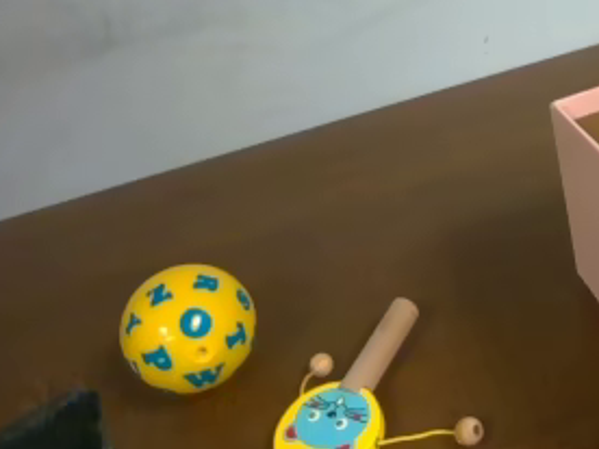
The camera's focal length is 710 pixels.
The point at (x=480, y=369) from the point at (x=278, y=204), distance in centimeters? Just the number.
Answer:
24.0
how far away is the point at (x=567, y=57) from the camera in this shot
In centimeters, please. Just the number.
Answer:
58.8
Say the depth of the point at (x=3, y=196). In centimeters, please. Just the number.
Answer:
66.2
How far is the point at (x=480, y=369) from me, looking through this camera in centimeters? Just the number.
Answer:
33.1
